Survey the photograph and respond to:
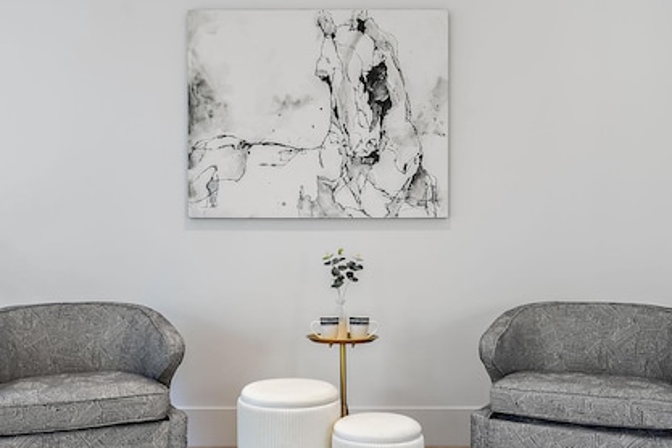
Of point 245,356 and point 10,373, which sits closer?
point 10,373

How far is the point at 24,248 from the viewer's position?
339 centimetres

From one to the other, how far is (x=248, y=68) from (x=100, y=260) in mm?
1232

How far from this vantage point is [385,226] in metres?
3.46

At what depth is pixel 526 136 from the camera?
348 cm

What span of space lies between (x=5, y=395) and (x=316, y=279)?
157 cm

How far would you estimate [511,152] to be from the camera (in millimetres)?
3471

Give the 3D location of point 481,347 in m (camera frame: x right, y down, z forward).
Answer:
(0.59, 0.51, 2.75)

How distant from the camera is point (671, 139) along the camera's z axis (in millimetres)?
3480

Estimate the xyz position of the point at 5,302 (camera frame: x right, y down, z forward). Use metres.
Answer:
(-1.69, 0.40, 3.39)

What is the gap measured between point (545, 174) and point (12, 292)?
279 cm

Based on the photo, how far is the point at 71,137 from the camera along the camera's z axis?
3.43 m

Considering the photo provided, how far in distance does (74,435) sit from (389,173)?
6.24 ft

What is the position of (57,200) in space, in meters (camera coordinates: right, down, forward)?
(-1.42, -0.12, 3.41)

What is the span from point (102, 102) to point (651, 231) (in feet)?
9.42

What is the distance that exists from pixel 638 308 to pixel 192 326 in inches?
83.1

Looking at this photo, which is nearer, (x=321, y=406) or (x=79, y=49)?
(x=321, y=406)

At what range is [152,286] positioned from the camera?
134 inches

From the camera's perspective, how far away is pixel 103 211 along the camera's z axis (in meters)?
3.42

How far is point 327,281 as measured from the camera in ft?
11.3

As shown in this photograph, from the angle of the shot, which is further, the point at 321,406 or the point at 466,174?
the point at 466,174
